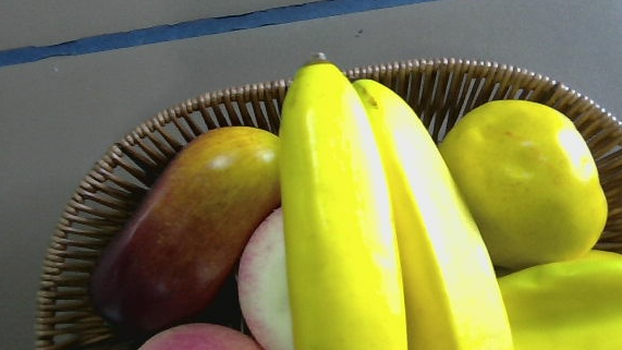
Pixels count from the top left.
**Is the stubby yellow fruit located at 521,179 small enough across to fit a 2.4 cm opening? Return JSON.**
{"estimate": false}

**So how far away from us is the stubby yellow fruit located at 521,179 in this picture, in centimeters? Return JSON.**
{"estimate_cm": 20}

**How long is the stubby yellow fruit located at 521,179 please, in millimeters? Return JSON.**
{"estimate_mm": 72}

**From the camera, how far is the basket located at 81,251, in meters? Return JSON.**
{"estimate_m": 0.26}

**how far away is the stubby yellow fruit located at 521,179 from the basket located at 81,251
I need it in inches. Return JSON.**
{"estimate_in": 8}

